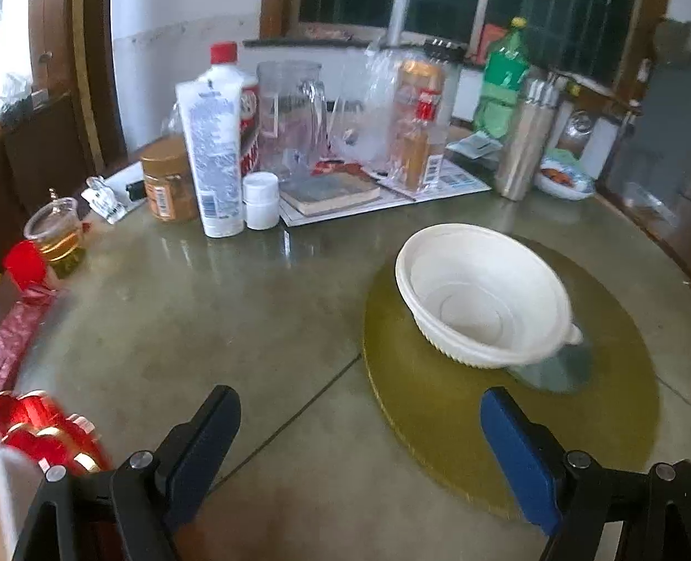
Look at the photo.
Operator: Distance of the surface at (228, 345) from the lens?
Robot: 27.0 cm.
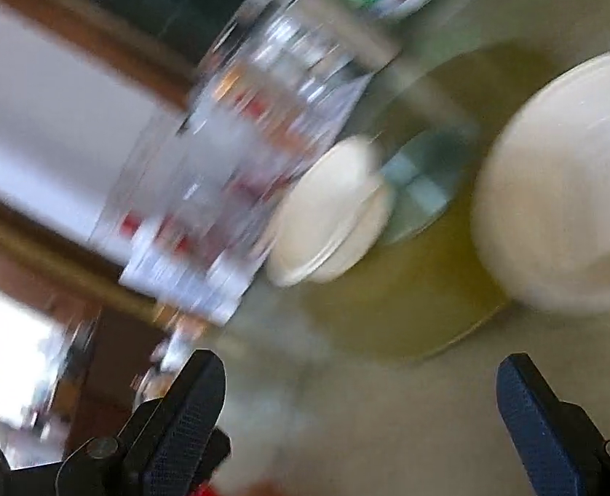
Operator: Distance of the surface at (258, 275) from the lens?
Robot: 65.7 cm.
